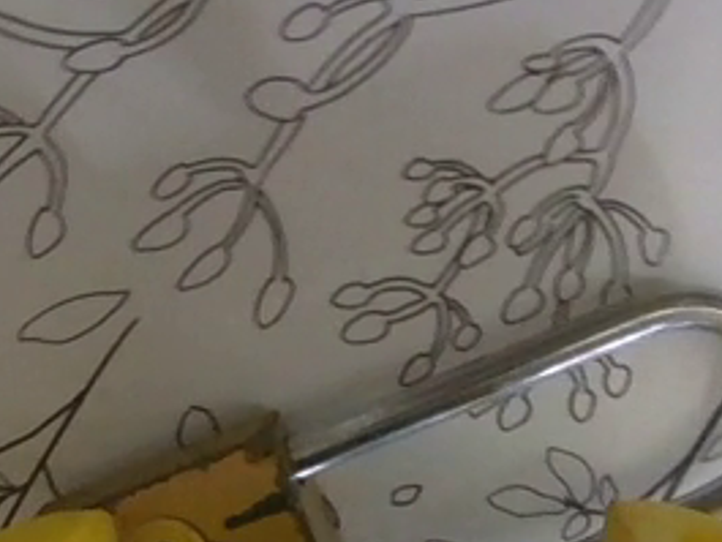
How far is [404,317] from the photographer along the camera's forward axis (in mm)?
106

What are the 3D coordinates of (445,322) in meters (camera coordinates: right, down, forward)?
(0.008, 0.005, 0.106)

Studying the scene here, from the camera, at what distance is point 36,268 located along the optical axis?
104mm

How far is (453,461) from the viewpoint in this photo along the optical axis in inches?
4.30

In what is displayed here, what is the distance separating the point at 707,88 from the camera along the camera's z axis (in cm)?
10.1

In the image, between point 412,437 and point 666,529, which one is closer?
point 666,529

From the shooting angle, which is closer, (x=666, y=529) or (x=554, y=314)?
(x=666, y=529)

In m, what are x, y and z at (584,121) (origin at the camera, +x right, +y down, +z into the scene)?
(0.021, -0.014, 0.101)

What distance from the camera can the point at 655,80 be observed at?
100 millimetres

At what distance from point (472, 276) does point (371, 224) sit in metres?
0.01

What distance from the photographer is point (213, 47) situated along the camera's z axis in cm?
9.9

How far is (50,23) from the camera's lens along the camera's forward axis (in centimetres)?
9.8

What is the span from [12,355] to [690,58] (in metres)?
0.07

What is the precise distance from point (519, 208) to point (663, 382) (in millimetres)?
23

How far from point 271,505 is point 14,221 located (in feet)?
0.12

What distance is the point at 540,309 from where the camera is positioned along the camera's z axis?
0.347 ft

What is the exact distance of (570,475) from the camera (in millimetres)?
110

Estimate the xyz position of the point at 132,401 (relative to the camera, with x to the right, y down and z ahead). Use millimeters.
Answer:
(-23, 13, 107)

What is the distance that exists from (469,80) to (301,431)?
0.04 m

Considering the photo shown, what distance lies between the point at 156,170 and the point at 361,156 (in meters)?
0.02
